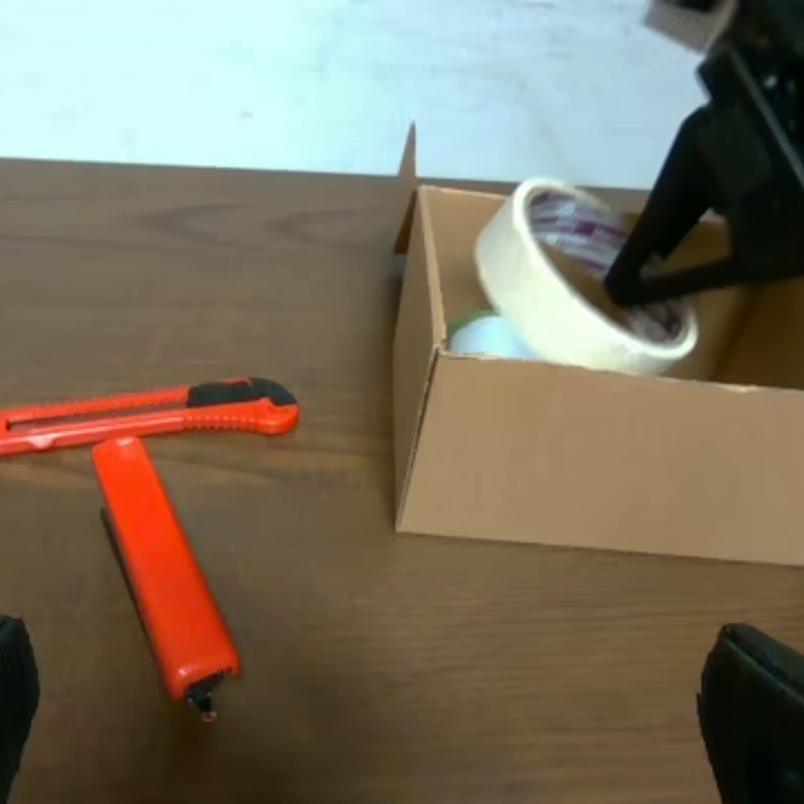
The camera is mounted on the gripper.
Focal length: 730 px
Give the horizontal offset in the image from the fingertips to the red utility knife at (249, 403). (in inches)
left: 2.2 inches
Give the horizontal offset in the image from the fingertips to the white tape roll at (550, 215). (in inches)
right: 3.2 inches
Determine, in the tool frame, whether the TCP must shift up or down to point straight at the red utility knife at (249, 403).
down
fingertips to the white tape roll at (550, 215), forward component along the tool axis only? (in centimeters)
roughly 25.0 centimeters
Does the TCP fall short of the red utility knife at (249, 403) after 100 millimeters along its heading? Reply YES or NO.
YES
